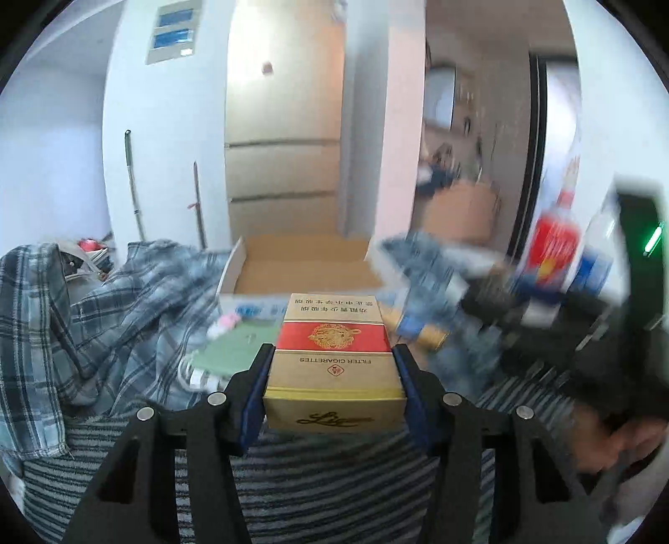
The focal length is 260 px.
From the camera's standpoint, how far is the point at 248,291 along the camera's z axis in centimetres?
37.0

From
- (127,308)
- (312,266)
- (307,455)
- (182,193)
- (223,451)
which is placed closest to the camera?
(223,451)

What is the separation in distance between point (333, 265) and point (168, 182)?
1.471 m

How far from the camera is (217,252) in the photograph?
1.597 feet

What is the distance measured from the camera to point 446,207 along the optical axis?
1489 millimetres

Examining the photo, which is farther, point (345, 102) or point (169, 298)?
point (345, 102)

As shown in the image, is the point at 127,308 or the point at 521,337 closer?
the point at 521,337

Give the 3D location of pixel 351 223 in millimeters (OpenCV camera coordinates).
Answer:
(119, -403, 1723)

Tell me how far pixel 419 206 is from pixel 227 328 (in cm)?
149.0

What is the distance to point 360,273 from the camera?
0.444m

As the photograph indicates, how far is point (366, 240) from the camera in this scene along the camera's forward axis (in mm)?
486

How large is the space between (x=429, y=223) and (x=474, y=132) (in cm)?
113.4

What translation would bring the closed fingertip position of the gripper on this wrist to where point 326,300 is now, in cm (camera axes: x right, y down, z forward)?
(-0.4, -2.4, 2.2)

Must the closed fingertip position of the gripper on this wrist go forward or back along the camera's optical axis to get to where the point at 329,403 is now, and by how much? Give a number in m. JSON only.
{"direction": "back", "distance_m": 0.044}

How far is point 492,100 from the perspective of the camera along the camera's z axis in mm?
1469

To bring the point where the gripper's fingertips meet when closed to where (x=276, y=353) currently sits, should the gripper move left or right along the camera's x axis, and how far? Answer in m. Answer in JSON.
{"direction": "left", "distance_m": 0.025}

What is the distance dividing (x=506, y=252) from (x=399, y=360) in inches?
86.55

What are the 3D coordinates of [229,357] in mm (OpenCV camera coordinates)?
(-92, 66, 207)

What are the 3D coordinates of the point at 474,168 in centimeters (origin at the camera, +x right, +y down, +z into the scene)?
(118.2, -96.2, 178.7)

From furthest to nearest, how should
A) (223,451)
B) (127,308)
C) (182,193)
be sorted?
(182,193)
(127,308)
(223,451)

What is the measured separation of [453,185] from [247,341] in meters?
1.589

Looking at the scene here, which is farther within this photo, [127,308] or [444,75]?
[444,75]

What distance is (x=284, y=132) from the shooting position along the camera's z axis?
969 mm

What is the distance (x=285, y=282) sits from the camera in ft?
1.319

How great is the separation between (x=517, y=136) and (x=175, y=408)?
93.23 inches

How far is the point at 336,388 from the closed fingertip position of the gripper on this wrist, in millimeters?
40

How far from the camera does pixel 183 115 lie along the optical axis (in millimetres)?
1121
